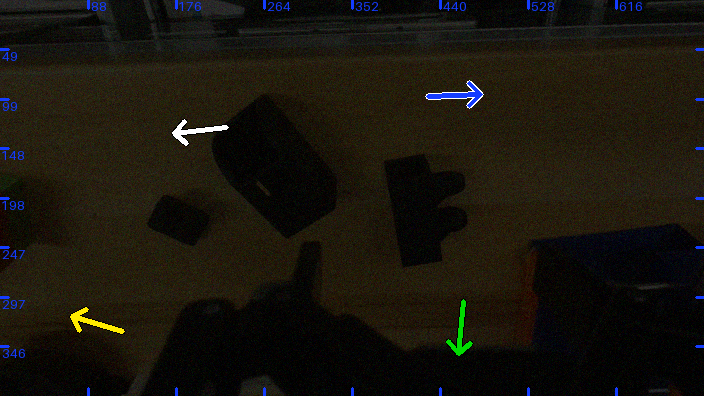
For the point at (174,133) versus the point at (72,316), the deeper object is the point at (72,316).
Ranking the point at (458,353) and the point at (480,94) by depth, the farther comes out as the point at (480,94).
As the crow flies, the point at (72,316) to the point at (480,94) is 40.9 centimetres.
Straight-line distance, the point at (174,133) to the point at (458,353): 25.9 centimetres.
